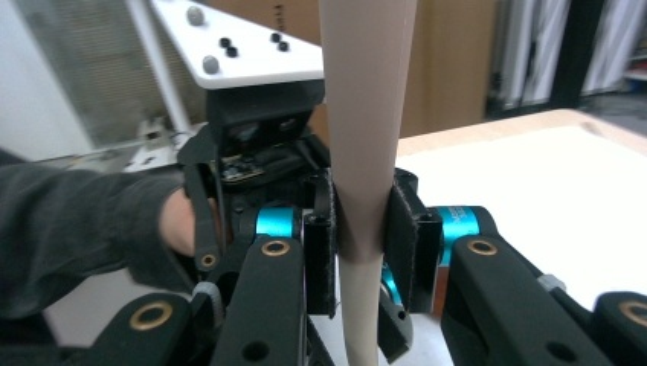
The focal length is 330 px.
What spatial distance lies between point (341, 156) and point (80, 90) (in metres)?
2.825

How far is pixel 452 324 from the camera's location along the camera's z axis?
0.070 meters

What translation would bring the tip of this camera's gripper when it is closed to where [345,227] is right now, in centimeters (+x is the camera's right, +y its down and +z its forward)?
(-0.3, 0.7, -1.7)

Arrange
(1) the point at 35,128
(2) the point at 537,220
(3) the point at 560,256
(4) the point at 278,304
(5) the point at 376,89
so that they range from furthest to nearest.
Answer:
(1) the point at 35,128 > (2) the point at 537,220 > (3) the point at 560,256 > (5) the point at 376,89 > (4) the point at 278,304

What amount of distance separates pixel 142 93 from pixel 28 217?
242.0cm

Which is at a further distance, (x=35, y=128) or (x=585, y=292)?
(x=35, y=128)

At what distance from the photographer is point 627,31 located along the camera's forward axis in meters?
1.877

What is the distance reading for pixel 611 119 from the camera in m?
1.906

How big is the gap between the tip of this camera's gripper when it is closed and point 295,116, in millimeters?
63

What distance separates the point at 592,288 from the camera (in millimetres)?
263

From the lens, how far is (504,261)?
63 mm

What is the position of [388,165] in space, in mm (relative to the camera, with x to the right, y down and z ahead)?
(16, -4, 84)

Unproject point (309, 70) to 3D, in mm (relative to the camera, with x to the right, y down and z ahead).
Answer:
(-6, -48, 142)

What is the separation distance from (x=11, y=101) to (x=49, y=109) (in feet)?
0.703

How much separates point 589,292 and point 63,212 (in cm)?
42.8

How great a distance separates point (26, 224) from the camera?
269 millimetres

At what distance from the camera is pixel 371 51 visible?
0.224 ft

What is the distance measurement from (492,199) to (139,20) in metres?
2.105

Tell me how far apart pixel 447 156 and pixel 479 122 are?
170.7 cm

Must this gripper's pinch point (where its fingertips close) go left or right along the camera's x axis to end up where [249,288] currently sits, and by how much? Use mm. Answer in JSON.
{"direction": "left", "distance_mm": 21}

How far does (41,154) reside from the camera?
2.426 m

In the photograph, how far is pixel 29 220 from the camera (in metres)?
0.270

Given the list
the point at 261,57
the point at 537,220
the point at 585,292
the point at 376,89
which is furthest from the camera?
the point at 537,220

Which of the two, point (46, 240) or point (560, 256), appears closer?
point (46, 240)

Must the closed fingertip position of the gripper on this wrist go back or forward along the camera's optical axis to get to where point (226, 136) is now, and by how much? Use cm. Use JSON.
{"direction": "forward", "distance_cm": 3.3}

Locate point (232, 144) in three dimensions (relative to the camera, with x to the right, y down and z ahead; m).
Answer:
(-0.042, -0.018, 0.154)

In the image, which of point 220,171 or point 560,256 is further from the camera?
point 560,256
